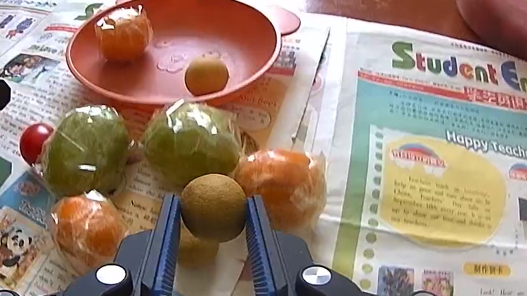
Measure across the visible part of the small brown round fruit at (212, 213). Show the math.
Physical size ≈ 2.4 cm
Edges: (212, 174), (212, 244)
Size in pixels = 244 - 174 = 70 px
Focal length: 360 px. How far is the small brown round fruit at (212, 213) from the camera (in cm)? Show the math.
Depth = focal length * physical size / size in pixels = 360 * 2.4 / 70 = 12.3 cm
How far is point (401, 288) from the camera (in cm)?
14.0
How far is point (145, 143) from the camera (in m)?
0.18
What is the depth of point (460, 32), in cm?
27.8
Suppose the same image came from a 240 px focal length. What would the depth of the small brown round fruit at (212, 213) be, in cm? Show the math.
Depth = focal length * physical size / size in pixels = 240 * 2.4 / 70 = 8.2 cm
